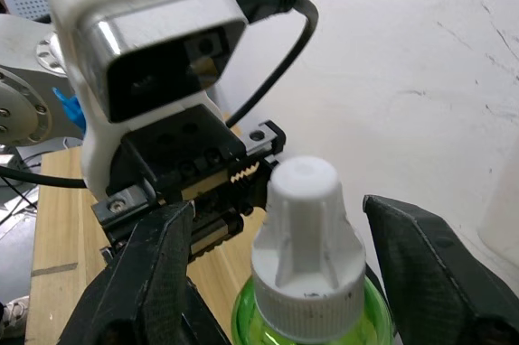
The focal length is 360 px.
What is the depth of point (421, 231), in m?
0.074
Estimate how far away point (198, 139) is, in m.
0.130
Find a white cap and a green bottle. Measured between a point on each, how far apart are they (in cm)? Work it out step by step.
White cap: pixel (307, 250), depth: about 8.4 cm
Green bottle: pixel (311, 322), depth: about 8.5 cm
Difference across the image: about 1.8 cm
Depth difference = 8.5 - 8.4 = 0.1 cm
Total distance = sqrt(difference across the image^2 + depth difference^2) = sqrt(1.8^2 + 0.1^2) = 1.8 cm
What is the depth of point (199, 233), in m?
0.141
